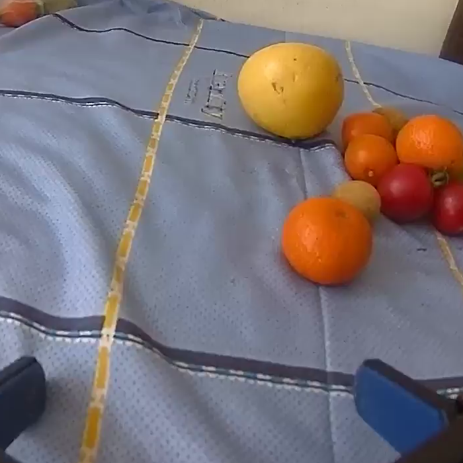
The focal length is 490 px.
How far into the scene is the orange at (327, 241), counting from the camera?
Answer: I'd estimate 18.8 centimeters.
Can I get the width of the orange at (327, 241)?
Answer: About 3.8 centimeters, judging by the image.
